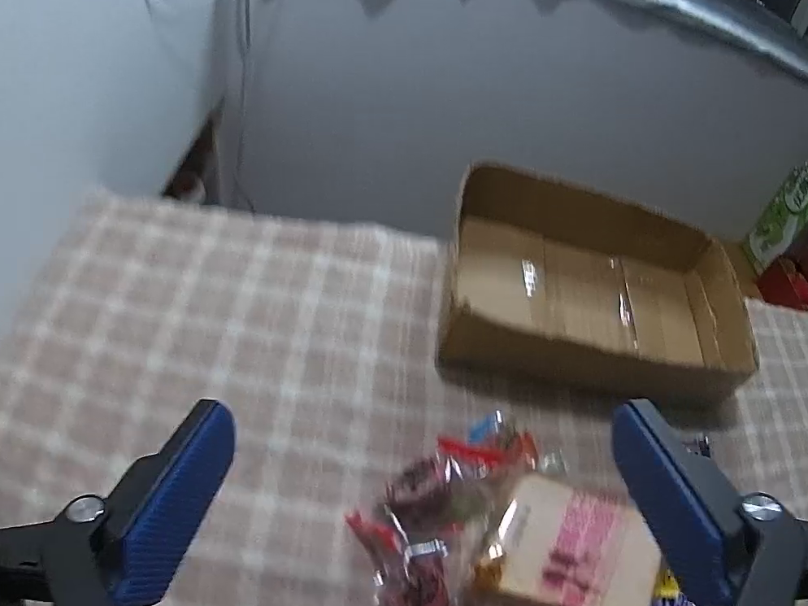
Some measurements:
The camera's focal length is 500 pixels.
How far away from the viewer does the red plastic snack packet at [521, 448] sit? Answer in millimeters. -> approx. 302 millimeters
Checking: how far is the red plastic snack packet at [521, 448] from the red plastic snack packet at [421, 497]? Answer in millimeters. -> approx. 80 millimeters
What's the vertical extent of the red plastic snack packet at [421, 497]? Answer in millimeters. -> approx. 34 millimeters
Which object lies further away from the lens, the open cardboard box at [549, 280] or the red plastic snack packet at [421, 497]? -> the open cardboard box
